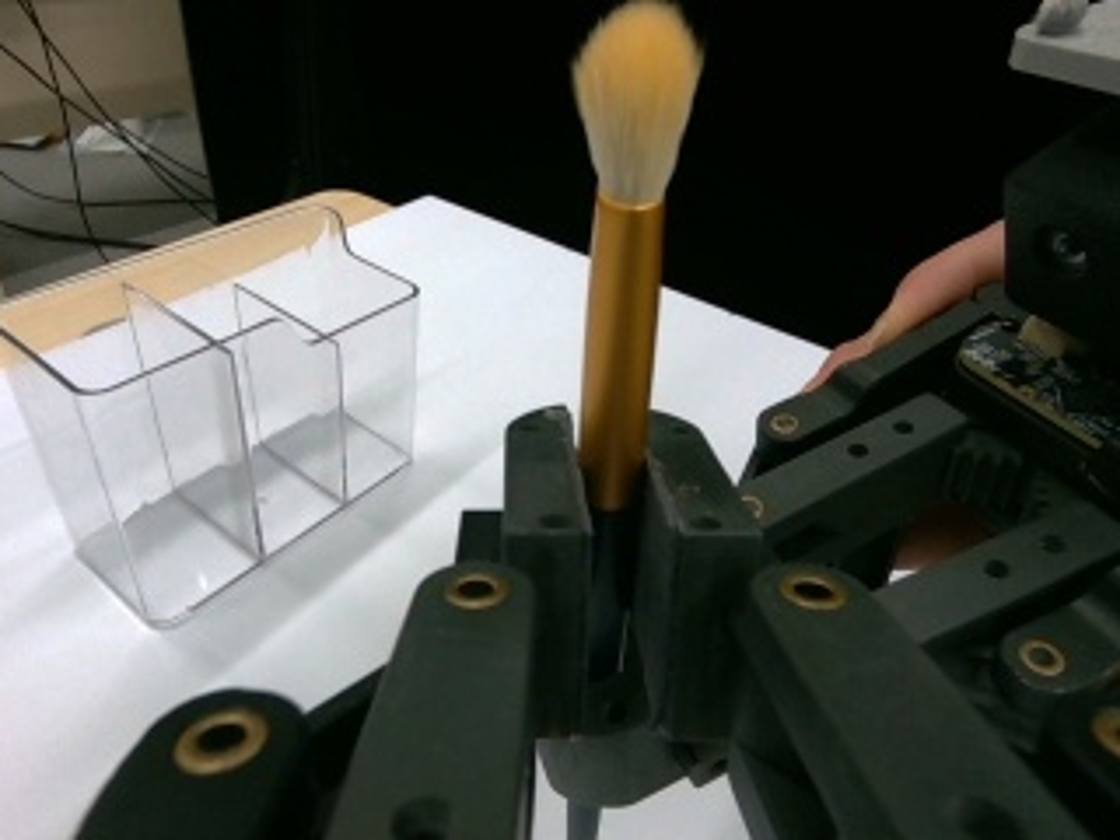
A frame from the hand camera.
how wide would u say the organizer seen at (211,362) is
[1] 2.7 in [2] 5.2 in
2
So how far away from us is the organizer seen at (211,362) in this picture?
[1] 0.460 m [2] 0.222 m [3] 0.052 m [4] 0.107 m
2
